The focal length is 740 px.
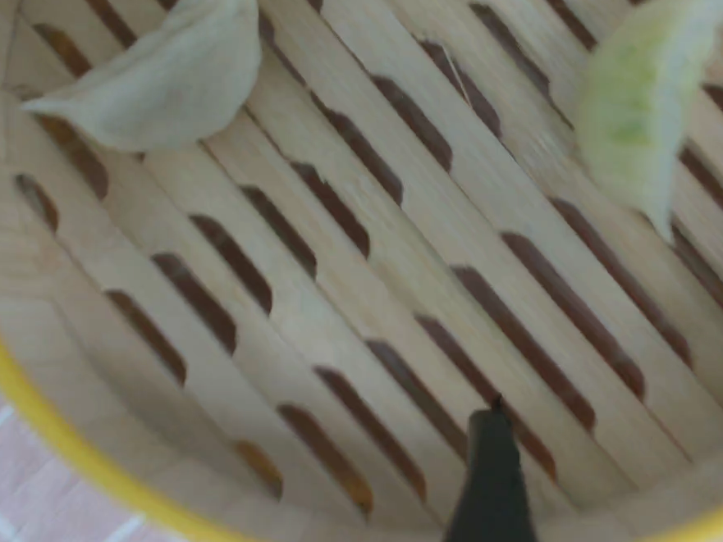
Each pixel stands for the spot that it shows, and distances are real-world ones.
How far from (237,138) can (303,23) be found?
0.03 metres

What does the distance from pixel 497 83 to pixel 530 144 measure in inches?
0.69

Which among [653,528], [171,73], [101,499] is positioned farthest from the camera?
[101,499]

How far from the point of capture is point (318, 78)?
19.2 cm

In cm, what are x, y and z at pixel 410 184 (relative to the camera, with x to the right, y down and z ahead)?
(1.2, -2.2, 18.9)

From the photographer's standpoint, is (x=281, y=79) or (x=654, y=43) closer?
(x=654, y=43)

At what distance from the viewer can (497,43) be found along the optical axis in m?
0.19

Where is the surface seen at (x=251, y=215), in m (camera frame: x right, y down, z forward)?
(-0.029, -0.015, 0.194)

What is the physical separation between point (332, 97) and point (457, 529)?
133mm

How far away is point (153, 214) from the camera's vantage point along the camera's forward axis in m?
0.20

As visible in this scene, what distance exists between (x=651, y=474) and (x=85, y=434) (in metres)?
0.13

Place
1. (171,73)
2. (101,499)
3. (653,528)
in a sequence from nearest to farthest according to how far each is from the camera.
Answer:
(653,528) < (171,73) < (101,499)

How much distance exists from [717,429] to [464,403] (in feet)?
0.20

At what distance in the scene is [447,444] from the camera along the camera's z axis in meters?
0.18

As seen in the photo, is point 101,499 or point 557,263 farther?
point 101,499

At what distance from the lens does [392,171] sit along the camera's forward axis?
0.622 feet

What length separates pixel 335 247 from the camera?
19.1 centimetres

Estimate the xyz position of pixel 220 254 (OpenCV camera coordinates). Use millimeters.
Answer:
(-37, -4, 195)

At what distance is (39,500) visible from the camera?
218 millimetres

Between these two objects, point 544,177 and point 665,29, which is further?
point 544,177

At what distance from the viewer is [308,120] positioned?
0.632 ft

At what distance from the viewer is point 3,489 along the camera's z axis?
0.22m

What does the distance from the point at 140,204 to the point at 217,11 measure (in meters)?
0.05
